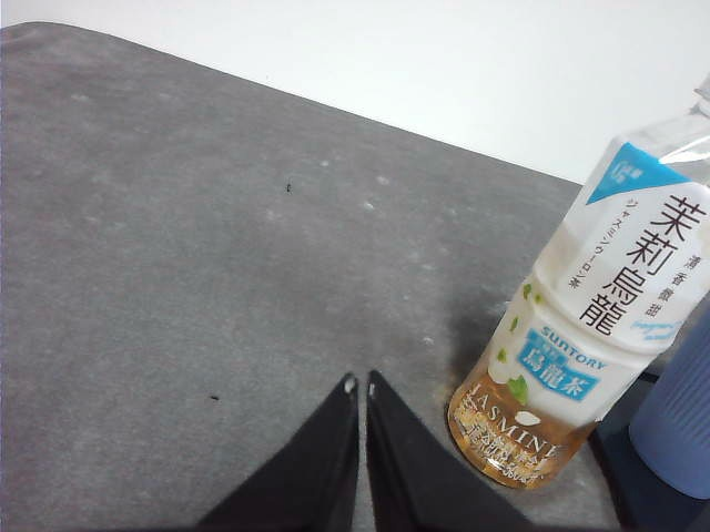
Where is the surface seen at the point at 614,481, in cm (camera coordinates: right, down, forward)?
(14.1, 12.1, 28.6)

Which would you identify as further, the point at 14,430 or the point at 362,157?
the point at 362,157

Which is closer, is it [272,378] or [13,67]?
[272,378]

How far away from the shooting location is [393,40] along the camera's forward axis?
25.80 inches

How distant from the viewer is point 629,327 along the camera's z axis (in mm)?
202

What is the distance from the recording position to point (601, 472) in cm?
29.2

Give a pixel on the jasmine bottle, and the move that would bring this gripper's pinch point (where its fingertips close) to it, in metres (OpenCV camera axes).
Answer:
[595, 321], offset (0.094, -0.007, 0.083)

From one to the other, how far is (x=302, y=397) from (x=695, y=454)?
219 millimetres

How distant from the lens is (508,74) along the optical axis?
0.678 metres

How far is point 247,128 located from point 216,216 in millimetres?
199

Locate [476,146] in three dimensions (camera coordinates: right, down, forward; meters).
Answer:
(0.164, -0.175, 0.733)

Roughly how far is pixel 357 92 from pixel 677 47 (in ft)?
1.383

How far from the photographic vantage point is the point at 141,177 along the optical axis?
1.313ft

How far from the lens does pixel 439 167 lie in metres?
0.638

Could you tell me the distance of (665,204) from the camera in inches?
7.08

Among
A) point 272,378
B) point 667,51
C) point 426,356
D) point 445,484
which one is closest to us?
point 445,484

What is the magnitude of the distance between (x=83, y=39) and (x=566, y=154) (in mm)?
665

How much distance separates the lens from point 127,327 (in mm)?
273
